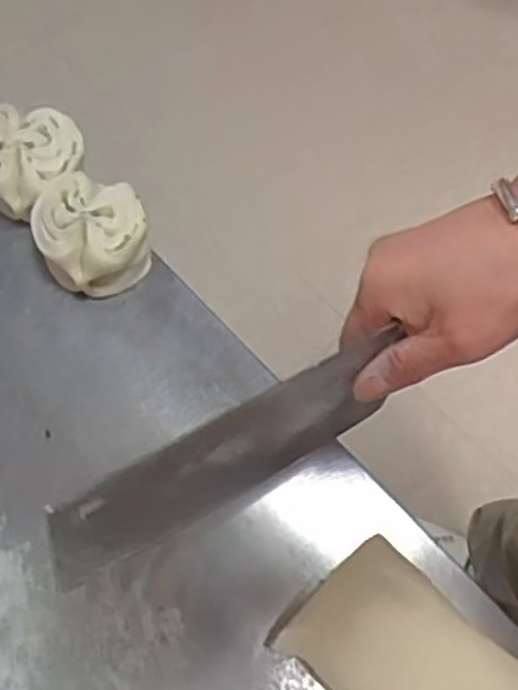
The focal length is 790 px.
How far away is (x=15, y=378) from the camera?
449mm

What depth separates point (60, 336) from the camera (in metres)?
0.462

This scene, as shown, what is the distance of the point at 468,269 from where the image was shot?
1.061 ft

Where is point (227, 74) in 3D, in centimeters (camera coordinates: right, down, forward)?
(-5.9, -49.5, 147.1)

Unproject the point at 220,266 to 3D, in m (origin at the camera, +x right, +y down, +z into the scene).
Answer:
(-0.060, -0.123, 1.258)

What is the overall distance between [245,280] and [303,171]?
22.3cm

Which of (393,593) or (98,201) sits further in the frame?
(98,201)

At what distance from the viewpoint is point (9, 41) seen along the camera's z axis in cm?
146.4

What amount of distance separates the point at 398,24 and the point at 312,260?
0.518m

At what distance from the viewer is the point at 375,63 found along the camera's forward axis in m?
1.440

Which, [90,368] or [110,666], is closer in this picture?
[110,666]

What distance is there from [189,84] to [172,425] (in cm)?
110.2

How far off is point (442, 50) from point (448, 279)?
4.160 ft

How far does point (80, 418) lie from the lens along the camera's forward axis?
0.440 m

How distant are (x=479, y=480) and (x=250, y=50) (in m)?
0.878

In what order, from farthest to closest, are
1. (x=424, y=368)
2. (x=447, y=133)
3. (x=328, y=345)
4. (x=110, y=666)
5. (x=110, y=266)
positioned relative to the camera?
(x=447, y=133), (x=328, y=345), (x=110, y=266), (x=110, y=666), (x=424, y=368)

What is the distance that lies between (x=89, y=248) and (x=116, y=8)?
4.027 ft

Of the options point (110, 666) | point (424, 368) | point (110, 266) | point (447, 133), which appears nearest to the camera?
point (424, 368)

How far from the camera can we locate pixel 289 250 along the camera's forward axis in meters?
1.288

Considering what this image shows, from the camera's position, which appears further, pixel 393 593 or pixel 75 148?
pixel 75 148

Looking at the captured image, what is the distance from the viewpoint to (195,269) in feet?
4.096

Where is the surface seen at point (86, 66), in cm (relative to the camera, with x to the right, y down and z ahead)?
(-32.5, -52.4, 151.3)

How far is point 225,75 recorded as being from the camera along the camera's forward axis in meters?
1.464
